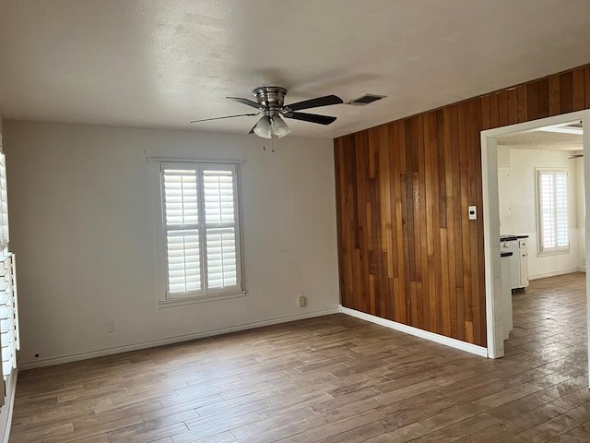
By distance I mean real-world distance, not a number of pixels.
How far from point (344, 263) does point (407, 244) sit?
1.29m

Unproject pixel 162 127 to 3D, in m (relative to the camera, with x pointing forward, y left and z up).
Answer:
(4.87, 1.49, 1.06)

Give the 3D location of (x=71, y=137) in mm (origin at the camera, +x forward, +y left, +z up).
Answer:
(4512, 2337, 882)

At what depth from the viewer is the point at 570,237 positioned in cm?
868

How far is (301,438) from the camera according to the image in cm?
278

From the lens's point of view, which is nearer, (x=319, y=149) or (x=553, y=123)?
(x=553, y=123)

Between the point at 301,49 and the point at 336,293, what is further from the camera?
the point at 336,293

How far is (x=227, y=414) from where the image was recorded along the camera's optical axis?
316 cm

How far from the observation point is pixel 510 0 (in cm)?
215

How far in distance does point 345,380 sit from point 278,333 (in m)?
1.63

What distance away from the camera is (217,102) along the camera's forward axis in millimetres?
3891

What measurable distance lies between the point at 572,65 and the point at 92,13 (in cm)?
323

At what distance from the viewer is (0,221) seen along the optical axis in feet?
9.86

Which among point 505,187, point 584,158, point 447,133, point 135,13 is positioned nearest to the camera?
point 135,13

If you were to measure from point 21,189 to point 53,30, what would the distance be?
2.55m

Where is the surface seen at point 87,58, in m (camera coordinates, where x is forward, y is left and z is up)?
(2.72, 1.31, 1.03)

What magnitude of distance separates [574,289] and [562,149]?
2.86 metres

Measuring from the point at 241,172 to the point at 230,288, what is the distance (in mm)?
1441

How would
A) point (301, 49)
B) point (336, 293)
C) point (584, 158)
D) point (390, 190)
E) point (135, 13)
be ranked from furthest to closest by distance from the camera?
point (336, 293)
point (390, 190)
point (584, 158)
point (301, 49)
point (135, 13)

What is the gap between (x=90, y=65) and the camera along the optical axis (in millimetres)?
2838

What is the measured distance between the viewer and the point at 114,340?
185 inches

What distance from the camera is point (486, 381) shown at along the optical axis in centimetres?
353
